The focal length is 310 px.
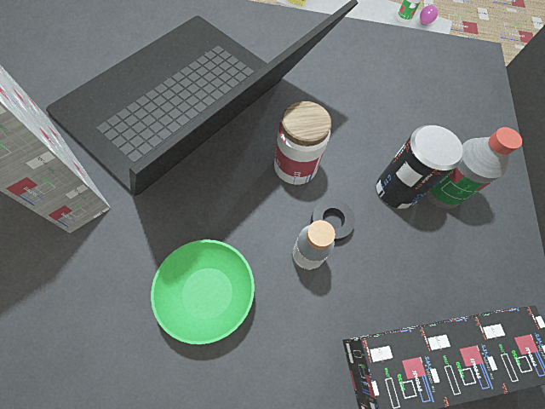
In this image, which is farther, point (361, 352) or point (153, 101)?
point (153, 101)

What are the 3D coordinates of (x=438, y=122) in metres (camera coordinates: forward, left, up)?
(0.547, -0.294, 0.145)

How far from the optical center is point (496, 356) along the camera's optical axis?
1.068ft

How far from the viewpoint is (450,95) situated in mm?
576

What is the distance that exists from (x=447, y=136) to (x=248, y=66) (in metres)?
0.356

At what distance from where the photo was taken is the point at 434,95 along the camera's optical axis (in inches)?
22.55

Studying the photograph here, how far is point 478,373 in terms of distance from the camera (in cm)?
31.8

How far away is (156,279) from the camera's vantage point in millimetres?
369

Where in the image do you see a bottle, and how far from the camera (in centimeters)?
(313, 245), 34.2 centimeters

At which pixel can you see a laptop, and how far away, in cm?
(173, 97), 51.9 cm

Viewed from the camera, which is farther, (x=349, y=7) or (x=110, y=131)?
(x=110, y=131)

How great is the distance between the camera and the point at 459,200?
0.450m

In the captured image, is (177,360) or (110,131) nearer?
(177,360)

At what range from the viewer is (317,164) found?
1.433ft

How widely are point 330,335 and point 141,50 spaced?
566 mm

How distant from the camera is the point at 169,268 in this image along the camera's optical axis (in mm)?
387

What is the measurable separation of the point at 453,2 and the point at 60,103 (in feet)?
8.973

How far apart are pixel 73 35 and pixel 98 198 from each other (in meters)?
0.380

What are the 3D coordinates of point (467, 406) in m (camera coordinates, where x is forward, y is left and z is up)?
(0.369, -0.233, -0.241)
